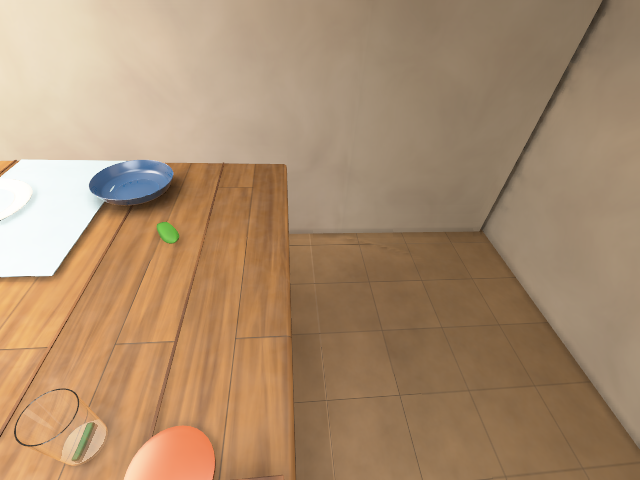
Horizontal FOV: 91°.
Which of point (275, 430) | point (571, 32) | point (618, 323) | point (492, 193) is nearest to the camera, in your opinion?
point (275, 430)

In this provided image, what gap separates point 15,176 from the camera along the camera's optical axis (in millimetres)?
1119

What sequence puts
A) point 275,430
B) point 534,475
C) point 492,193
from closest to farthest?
point 275,430
point 534,475
point 492,193

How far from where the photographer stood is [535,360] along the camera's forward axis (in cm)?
158.9

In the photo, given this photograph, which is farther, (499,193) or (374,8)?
(499,193)

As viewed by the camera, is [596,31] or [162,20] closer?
[162,20]

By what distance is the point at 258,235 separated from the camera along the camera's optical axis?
3.246 feet

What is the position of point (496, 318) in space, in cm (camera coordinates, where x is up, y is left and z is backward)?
(-44.0, -98.9, -176.5)

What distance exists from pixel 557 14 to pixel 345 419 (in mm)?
2038

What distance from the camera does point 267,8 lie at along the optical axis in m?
1.323

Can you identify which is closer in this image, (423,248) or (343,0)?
(343,0)

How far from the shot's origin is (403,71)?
1539 mm

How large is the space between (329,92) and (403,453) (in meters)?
1.643

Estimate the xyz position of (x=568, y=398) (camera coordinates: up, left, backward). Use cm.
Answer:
(-73.4, -115.0, -145.7)

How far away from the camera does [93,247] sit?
906mm

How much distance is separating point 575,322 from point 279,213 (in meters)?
1.614

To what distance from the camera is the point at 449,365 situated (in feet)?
5.052

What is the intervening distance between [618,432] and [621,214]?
94.5cm

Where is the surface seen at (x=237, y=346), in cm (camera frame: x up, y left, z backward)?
(-24.0, 18.6, -71.0)

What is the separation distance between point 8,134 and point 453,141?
2336mm

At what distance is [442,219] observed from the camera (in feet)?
7.289

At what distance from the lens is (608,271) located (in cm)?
143.5

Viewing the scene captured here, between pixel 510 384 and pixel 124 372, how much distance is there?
1604mm
